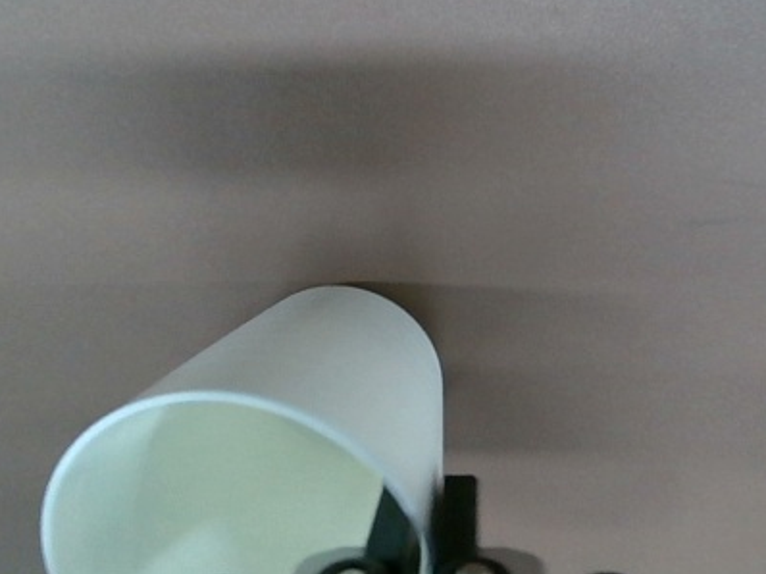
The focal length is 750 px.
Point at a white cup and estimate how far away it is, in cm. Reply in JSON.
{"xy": [251, 465], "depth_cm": 19.6}
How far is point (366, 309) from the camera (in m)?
0.196
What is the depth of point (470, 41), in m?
0.189
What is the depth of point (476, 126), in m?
0.195
